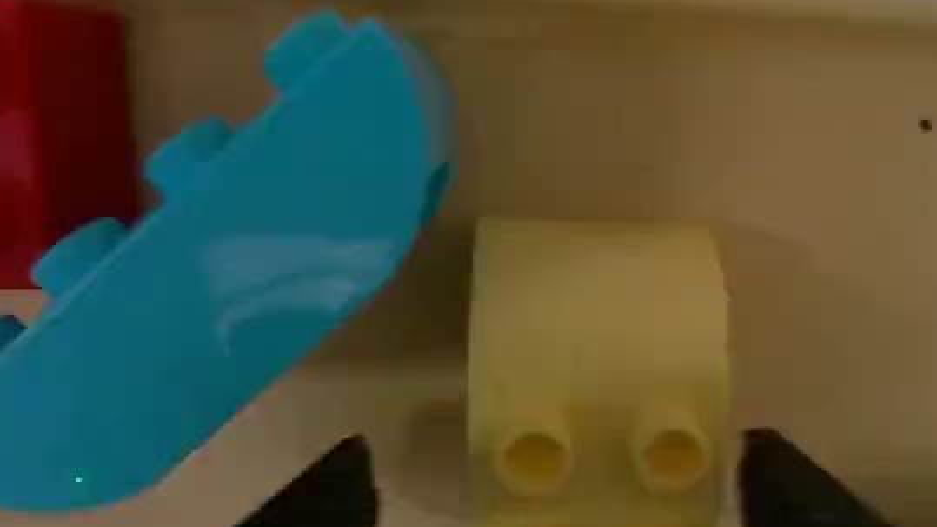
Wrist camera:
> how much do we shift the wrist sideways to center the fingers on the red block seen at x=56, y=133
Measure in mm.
left by 57 mm
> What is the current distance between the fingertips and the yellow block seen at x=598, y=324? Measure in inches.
1.0 in
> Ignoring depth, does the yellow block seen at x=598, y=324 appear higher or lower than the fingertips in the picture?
higher
